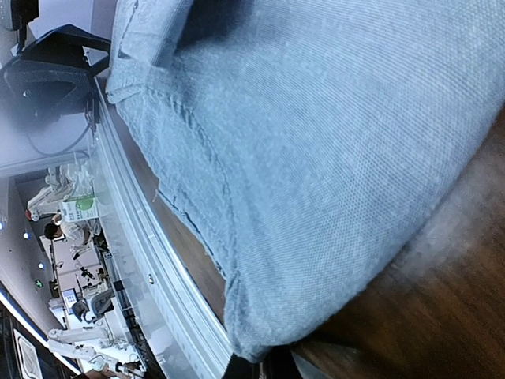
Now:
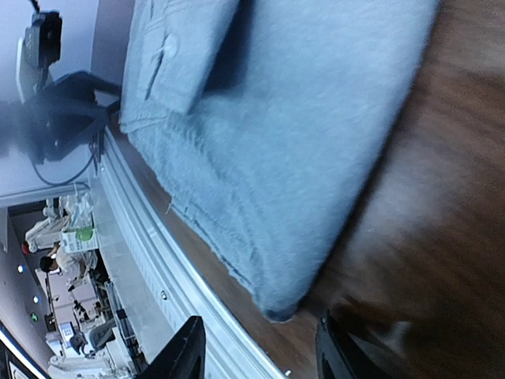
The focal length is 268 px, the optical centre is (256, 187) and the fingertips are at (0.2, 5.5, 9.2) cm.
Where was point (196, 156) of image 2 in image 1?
[184, 131]
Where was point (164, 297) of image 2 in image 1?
[151, 281]
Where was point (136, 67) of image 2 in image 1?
[121, 16]
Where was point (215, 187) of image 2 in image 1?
[206, 173]
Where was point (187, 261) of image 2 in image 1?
[171, 249]
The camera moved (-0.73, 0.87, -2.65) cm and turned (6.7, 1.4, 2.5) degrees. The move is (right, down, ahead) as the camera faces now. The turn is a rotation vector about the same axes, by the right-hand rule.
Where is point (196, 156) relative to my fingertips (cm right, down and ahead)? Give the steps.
In image 1: (184, 131)
Lens distortion: too large to triangulate
Depth ≈ 14.0 cm
Right of the camera = (x - centre x) × depth / focal length = (196 - 256) × 14.0 / 268 = -3.1 cm
Down from the camera = (y - centre y) × depth / focal length = (156 - 187) × 14.0 / 268 = -1.6 cm
From the fingertips = (right, down, depth) - fingertips = (-3.1, -1.6, 14.0) - (0.2, 5.5, 9.2) = (-3.3, -7.1, 4.8) cm
Is that point where the fingertips would close? no
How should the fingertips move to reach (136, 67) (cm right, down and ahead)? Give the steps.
In image 1: (121, 16)
Lens distortion: too large to triangulate
Depth ≈ 18.5 cm
Right of the camera ≈ -9.6 cm
Down from the camera ≈ -9.6 cm
From the fingertips = (right, down, depth) - fingertips = (-9.6, -9.6, 18.5) - (0.2, 5.5, 9.2) = (-9.8, -15.1, 9.3) cm
Is that point where the fingertips would close? no
